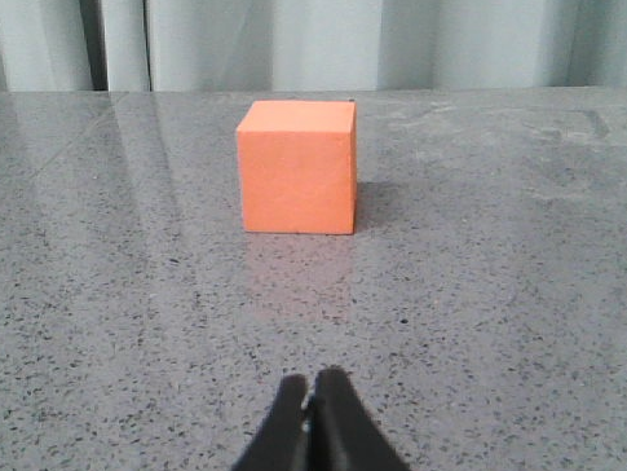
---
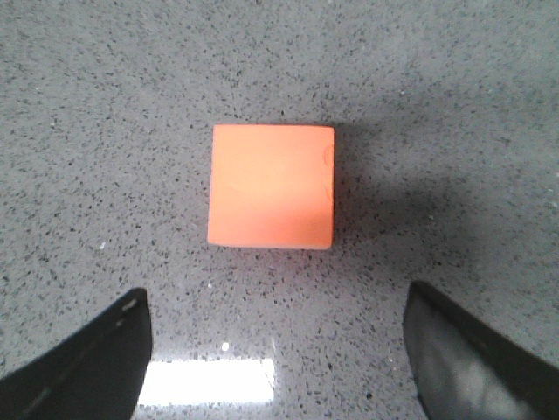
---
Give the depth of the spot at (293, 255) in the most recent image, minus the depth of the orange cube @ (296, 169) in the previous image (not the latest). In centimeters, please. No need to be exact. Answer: -7 centimeters
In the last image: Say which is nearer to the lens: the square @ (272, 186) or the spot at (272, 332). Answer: the square @ (272, 186)
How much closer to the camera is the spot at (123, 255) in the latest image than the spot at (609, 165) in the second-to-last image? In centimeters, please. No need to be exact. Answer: 18 centimeters
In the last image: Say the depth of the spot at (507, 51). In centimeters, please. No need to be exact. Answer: 28 centimeters
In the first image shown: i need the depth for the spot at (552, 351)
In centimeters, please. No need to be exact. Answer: 26 centimeters
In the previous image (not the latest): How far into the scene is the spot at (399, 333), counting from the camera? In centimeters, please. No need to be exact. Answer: 27 centimeters
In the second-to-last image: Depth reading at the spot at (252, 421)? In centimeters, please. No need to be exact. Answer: 22 centimeters
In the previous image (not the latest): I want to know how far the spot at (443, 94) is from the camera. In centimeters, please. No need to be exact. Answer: 63 centimeters
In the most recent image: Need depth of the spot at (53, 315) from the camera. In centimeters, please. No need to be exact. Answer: 26 centimeters
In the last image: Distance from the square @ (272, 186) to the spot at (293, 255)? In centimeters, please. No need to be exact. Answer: 7 centimeters
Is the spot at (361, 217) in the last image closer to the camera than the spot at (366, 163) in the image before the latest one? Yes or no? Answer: yes
